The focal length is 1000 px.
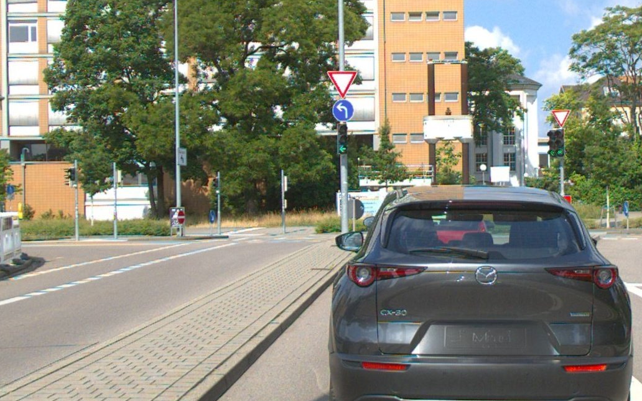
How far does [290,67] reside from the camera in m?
80.5

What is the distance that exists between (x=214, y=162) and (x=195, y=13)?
937cm

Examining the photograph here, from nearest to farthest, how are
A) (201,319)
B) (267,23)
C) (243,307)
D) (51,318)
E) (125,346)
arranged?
(125,346), (201,319), (243,307), (51,318), (267,23)

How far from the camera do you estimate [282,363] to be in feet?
29.4

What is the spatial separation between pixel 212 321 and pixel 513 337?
609cm

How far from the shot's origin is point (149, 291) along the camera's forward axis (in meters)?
16.1

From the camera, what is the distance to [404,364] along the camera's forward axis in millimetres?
5324

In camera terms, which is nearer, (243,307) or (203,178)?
(243,307)

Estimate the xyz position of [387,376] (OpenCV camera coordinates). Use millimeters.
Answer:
(357, 892, 5353)

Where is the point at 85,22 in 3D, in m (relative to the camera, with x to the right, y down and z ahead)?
(-15.03, -10.95, 66.68)

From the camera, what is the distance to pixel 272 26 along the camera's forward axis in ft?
219

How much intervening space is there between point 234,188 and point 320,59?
13.8 metres

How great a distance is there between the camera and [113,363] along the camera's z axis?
8.31 m

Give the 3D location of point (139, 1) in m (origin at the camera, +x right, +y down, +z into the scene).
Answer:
(-12.82, -13.52, 73.28)

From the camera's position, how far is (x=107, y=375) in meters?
7.82

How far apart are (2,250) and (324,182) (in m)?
52.6

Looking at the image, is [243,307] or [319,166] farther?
[319,166]

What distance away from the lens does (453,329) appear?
5.43 meters

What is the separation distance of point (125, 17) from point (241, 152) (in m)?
10.9

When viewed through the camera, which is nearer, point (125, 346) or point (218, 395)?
point (218, 395)

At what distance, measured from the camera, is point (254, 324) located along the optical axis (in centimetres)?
1075

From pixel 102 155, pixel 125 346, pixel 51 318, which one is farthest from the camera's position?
pixel 102 155

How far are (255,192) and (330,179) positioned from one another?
5.67m
